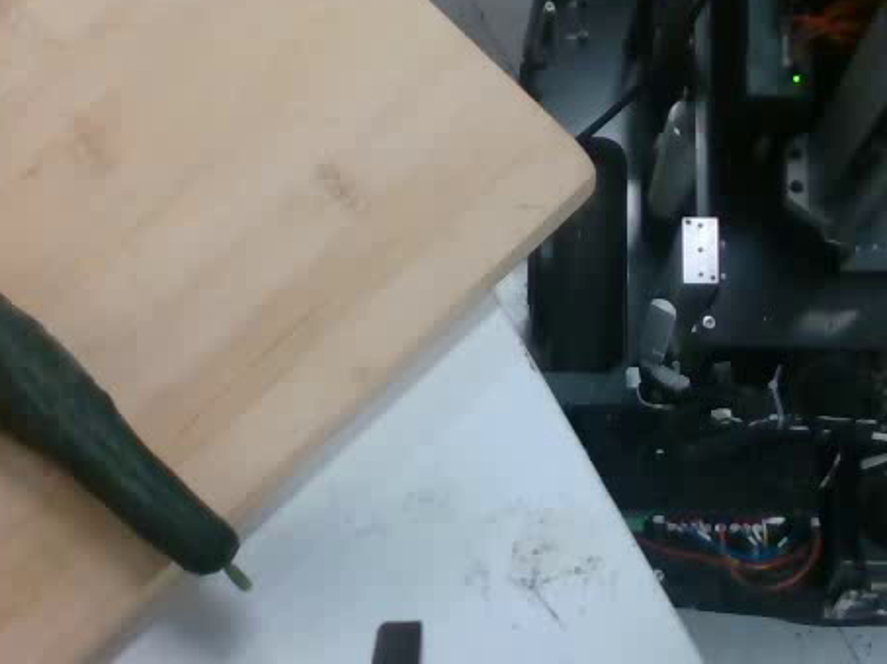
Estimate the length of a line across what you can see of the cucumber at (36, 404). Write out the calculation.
Actual size ≈ 3.2 cm
Opposite edges: (12, 437), (73, 355)
Size in the image = sqrt((73 - 12)^2 + (437 - 355)^2) = 102 px
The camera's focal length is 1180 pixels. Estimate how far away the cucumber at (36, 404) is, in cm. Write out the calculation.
Depth = focal length * actual size / size in the image = 1180 * 3.2 / 102 = 37.0 cm
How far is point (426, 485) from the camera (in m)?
0.395
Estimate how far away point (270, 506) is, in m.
0.394
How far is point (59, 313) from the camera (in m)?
0.401
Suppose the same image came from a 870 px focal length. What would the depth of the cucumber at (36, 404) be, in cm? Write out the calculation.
Depth = focal length * actual size / size in the image = 870 * 3.2 / 102 = 27.3 cm
